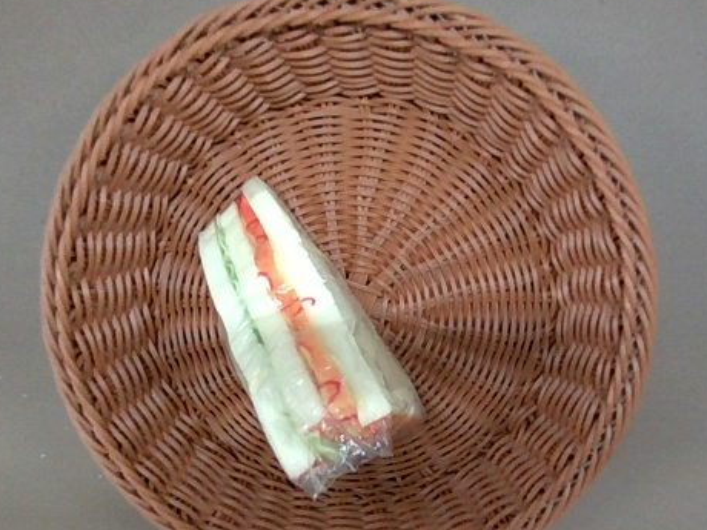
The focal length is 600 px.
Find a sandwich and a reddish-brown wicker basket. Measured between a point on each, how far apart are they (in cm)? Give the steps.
Sandwich: pixel (303, 347), depth ≈ 23.5 cm
Reddish-brown wicker basket: pixel (538, 283), depth ≈ 31.7 cm
Gap in the image plane ≈ 11.9 cm
Depth gap = 31.7 - 23.5 = 8.2 cm
Distance = sqrt(gap in the image plane^2 + depth gap^2) = sqrt(11.9^2 + 8.2^2) = 14.5 cm
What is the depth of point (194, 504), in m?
0.316
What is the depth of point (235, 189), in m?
0.310
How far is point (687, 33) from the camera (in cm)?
30.3
